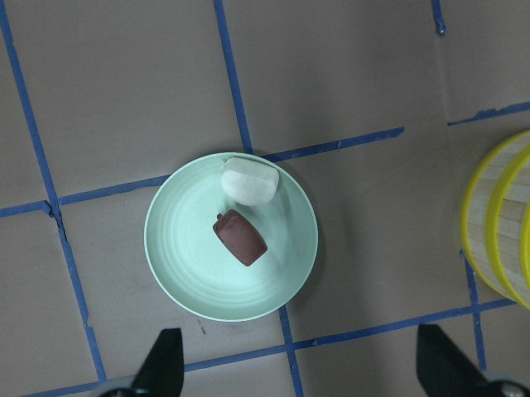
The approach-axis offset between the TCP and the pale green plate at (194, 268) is 11.8 in.
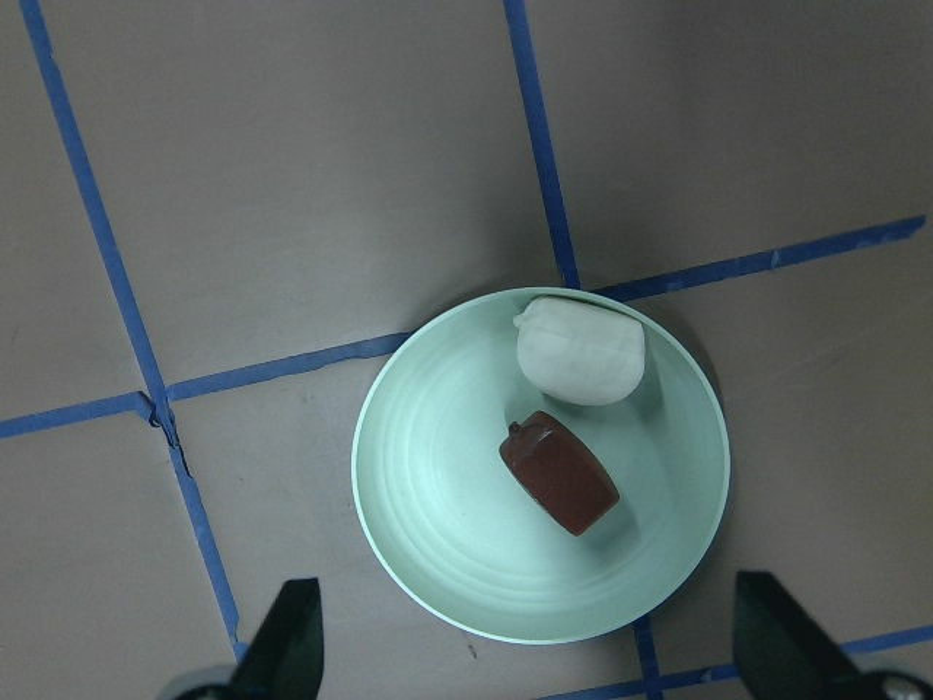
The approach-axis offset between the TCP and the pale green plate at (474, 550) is 8.7 in.
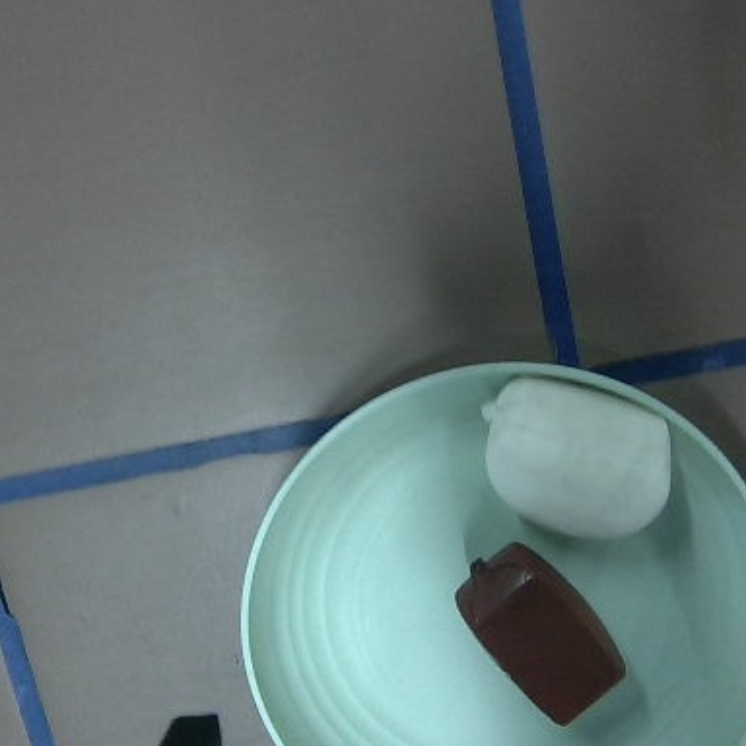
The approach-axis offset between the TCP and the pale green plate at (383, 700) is 7.6 in.
